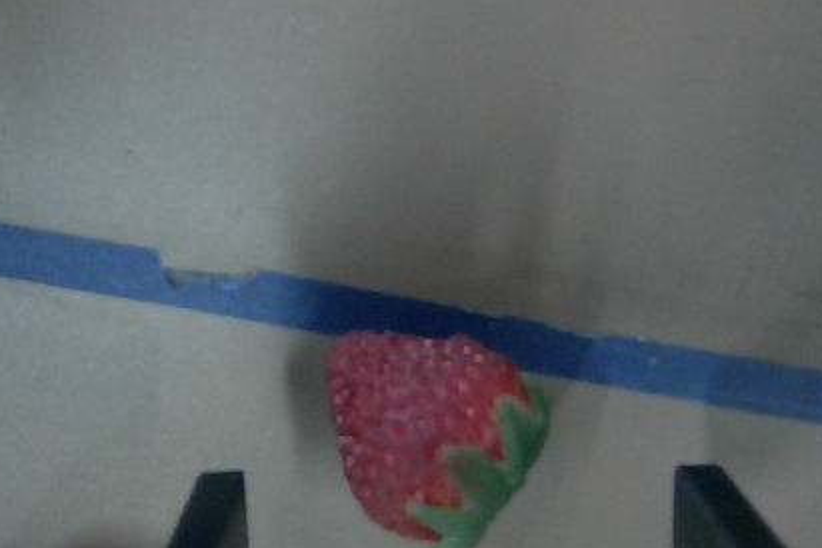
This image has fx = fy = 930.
[request] How far is the strawberry seen at [439, 423] from where the fingertips are?
[reply] 0.037 m.
